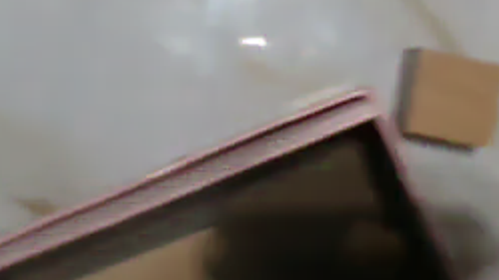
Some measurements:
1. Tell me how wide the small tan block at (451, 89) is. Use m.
approximately 0.033 m
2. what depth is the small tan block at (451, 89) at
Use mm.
approximately 303 mm
